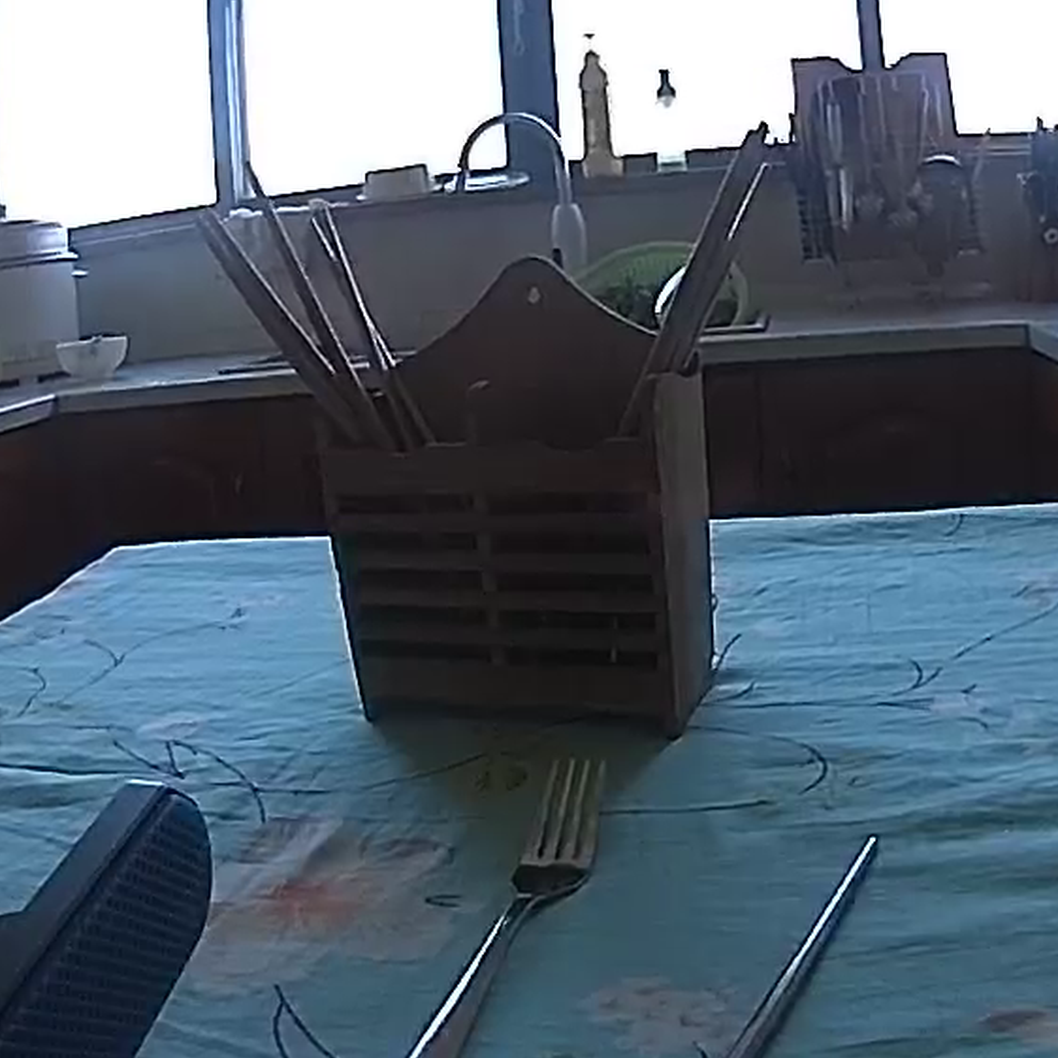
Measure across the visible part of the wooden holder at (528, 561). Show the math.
True size ≈ 17.9 cm
Edges: (507, 270), (523, 711)
Size in the image = √((523 − 507)² + (711 − 270)²) = 441 px
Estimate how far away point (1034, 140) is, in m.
1.825
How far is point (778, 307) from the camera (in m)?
1.822
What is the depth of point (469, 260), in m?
2.043
